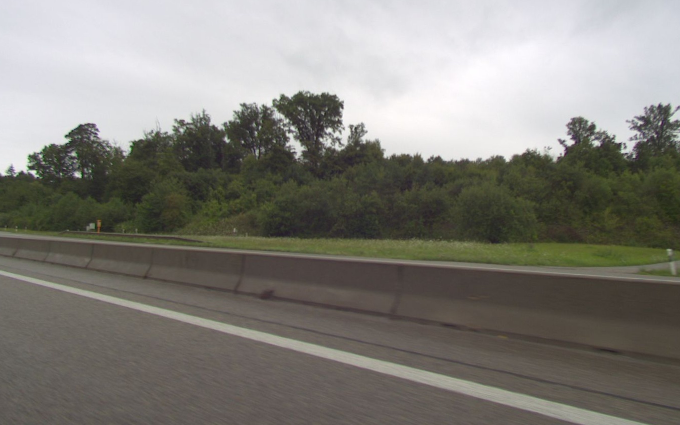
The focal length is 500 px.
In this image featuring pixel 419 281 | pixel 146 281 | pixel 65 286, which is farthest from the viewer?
pixel 146 281

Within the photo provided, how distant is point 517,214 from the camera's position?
168ft

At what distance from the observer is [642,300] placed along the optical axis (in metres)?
5.46

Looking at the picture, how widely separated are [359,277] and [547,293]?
3032mm

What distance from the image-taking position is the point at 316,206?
255 feet

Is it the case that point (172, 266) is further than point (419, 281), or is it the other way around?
point (172, 266)

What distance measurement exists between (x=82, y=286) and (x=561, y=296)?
33.5ft

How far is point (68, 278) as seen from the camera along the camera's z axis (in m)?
13.5

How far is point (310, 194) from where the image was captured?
260ft

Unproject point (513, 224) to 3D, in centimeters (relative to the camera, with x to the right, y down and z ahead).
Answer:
(1745, 112, 5032)

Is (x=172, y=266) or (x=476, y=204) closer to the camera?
(x=172, y=266)

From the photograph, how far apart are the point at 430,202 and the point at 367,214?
10260mm

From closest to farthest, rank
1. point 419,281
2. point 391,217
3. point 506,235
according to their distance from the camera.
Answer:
1. point 419,281
2. point 506,235
3. point 391,217

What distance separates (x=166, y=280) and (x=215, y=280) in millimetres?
2051

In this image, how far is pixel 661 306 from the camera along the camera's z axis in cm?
533

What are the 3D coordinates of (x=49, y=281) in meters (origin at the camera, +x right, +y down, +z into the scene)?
(-7.15, 1.66, 12.50)

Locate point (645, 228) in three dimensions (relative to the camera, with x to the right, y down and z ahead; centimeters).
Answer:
(4772, 238, 7804)

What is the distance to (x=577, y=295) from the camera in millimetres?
5927

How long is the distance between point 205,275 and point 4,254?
1604 centimetres

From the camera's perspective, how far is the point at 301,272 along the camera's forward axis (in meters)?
9.18

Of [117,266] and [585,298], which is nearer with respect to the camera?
[585,298]

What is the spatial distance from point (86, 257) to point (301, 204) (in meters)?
62.6

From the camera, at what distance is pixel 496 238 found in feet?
167
